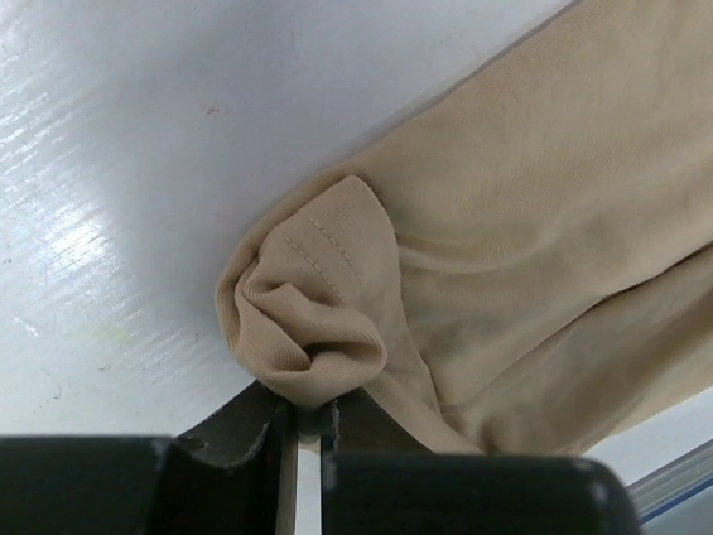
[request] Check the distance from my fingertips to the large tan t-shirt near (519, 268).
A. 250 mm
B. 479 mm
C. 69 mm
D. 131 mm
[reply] C
